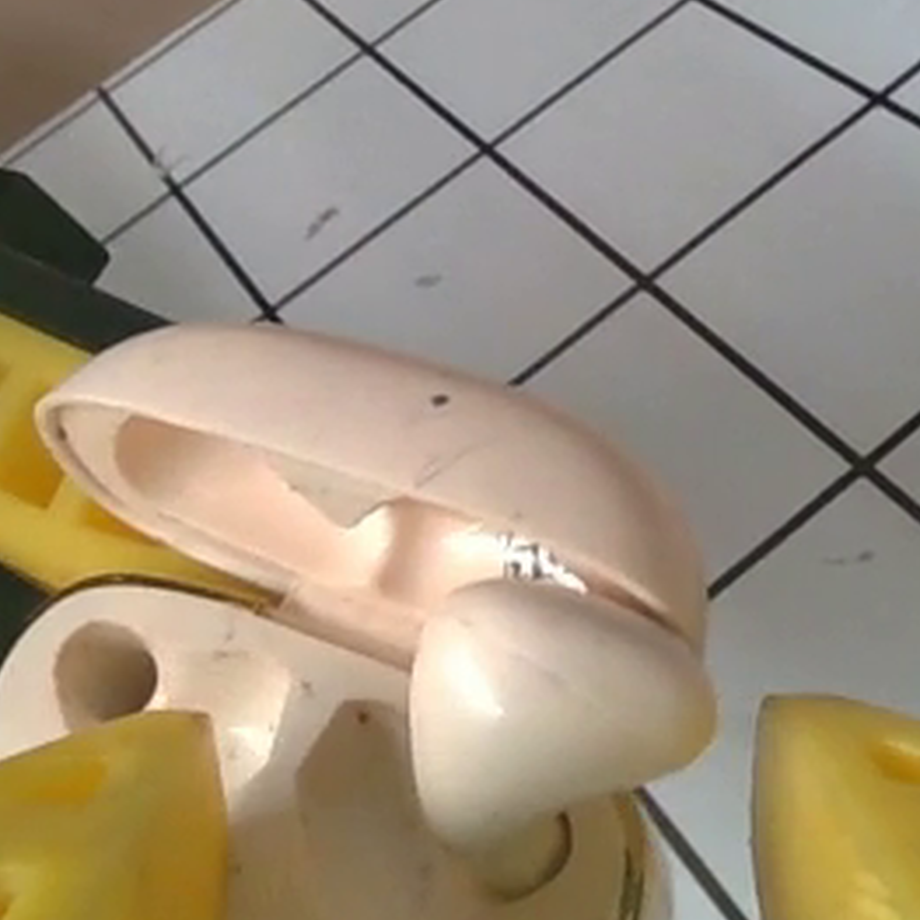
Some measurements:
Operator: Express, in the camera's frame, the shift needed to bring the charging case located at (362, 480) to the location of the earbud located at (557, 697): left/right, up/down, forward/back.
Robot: right by 1.2 centimeters, down by 1.1 centimeters, back by 1.2 centimeters
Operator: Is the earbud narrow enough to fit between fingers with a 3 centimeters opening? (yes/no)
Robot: yes
